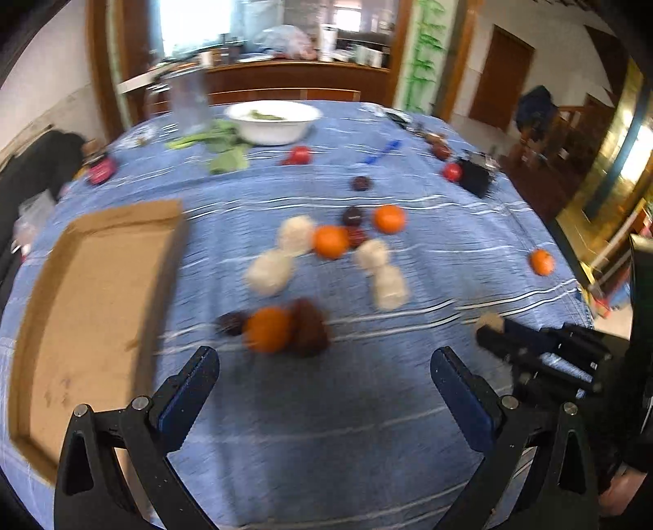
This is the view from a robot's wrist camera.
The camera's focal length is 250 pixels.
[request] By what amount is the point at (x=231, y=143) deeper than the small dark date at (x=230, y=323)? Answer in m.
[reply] ~0.167 meters
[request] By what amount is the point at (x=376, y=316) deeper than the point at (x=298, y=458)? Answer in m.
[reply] ~0.069 meters
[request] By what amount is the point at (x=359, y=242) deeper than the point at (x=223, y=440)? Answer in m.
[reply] ~0.099 meters
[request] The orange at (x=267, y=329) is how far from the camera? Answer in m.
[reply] ~0.163 meters
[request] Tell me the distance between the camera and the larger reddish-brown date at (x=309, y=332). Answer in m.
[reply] ~0.168 meters
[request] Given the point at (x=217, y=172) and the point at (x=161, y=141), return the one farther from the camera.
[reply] The point at (x=161, y=141)
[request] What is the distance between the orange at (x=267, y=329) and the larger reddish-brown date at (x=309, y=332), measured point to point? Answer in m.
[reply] ~0.029 meters
